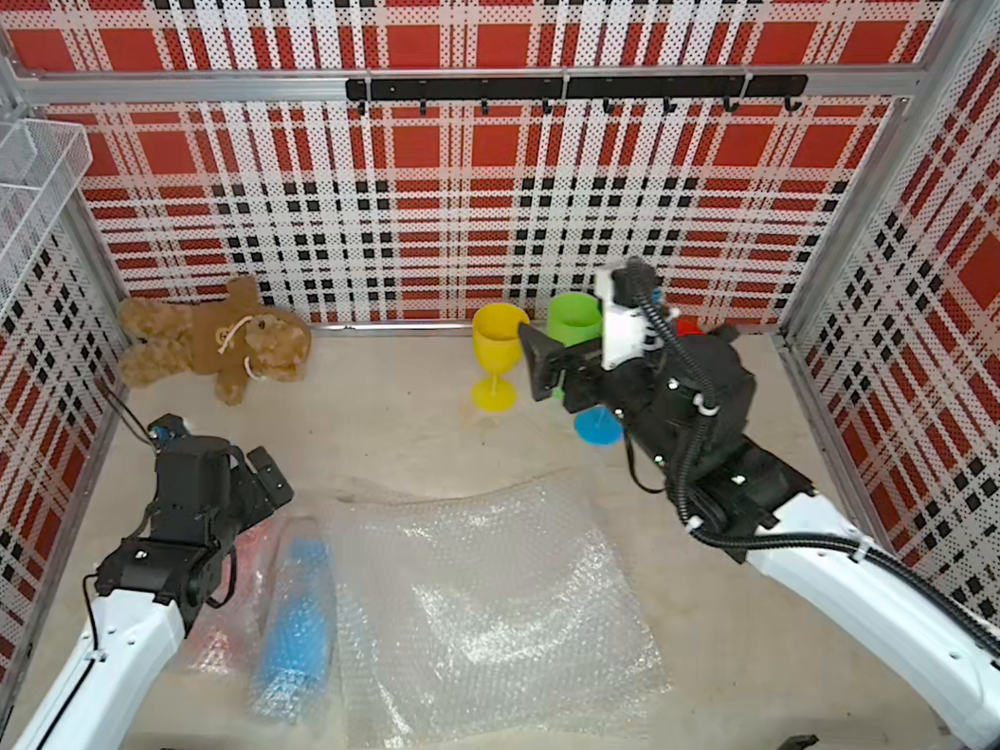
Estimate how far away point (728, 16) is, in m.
0.866
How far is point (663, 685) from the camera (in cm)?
80.9
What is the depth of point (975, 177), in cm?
85.8
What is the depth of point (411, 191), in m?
1.078
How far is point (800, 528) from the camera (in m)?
0.510
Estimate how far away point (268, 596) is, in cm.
85.9
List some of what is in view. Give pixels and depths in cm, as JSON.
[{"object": "brown teddy bear", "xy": [234, 340], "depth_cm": 111.5}, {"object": "black hook rail", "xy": [608, 88], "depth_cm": 90.1}]
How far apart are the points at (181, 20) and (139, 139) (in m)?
0.194
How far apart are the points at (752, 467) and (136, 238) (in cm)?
98.4
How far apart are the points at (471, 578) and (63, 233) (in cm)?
79.7
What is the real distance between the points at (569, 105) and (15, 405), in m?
0.864
